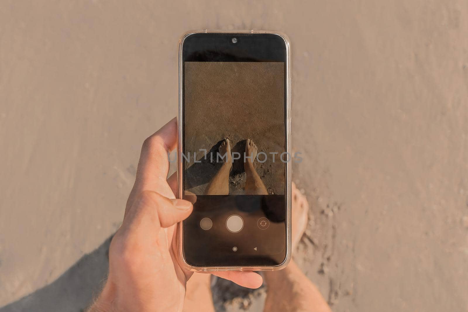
the clear phone case located at (180,149)–the smartphone located at (235,150) distance:
37 mm.
nearer item, the surface at (376,58) vs the surface at (204,172):
The surface at (204,172).
the surface at (374,66) z distance from camera:
379 mm.
sensor-to-smartphone distance:
282 mm.
point-to-point distance the surface at (374,66)–the surface at (376,58):
7 mm.
